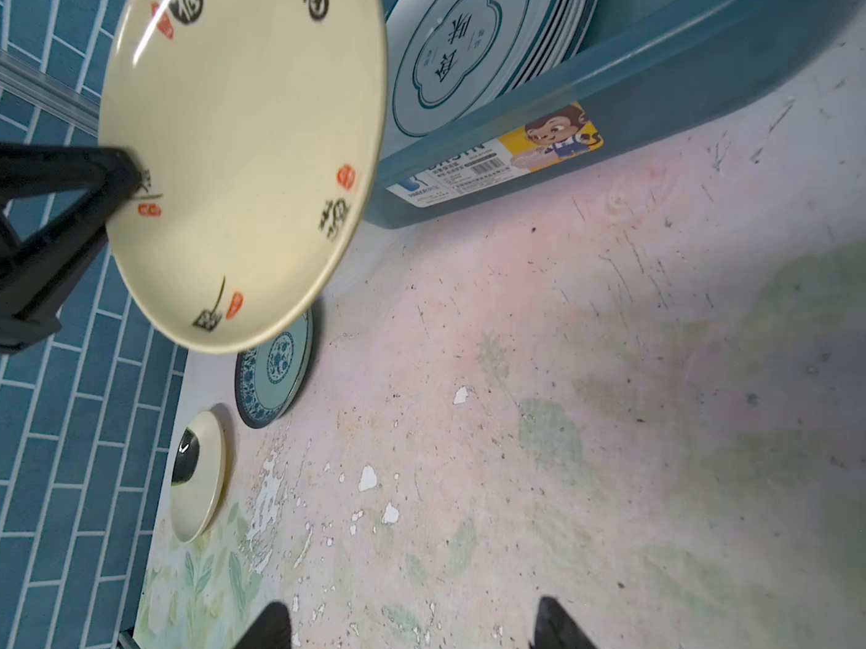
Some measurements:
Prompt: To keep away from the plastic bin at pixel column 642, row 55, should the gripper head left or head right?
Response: left

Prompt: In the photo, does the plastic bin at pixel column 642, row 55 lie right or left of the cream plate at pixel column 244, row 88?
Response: right

